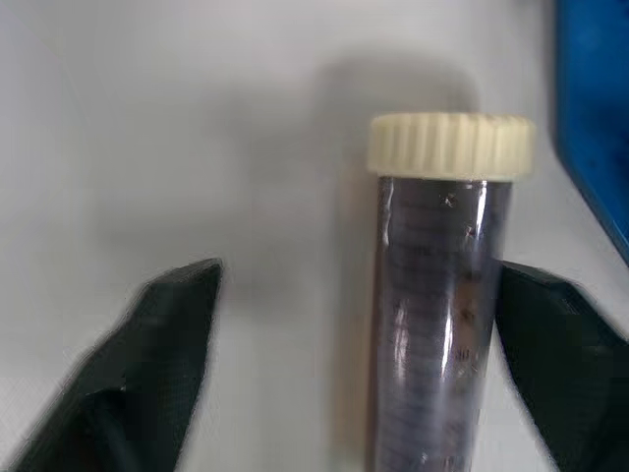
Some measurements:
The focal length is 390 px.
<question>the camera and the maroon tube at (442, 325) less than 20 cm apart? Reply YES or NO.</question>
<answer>YES</answer>
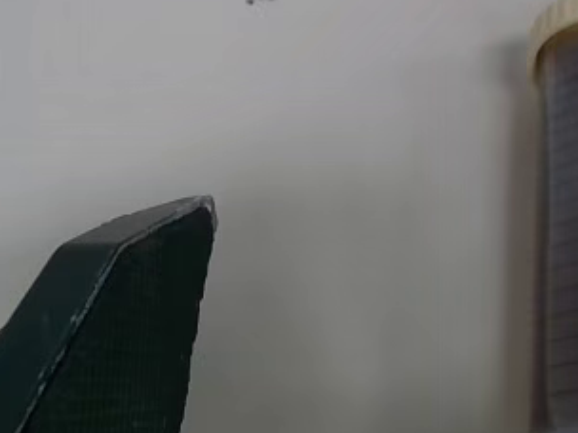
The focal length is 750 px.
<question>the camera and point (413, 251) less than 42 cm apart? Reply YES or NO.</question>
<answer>YES</answer>
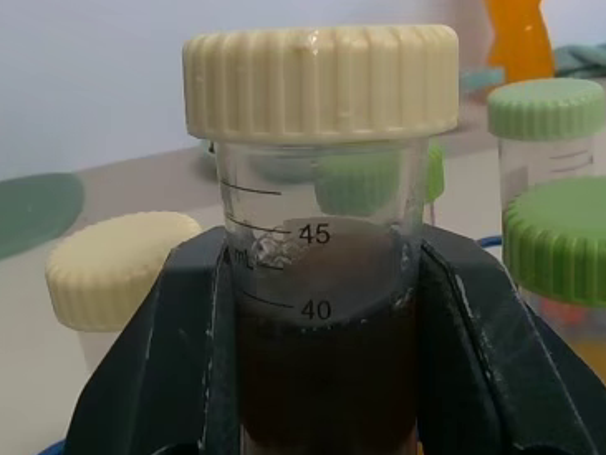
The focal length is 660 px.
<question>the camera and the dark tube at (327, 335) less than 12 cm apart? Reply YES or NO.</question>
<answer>YES</answer>
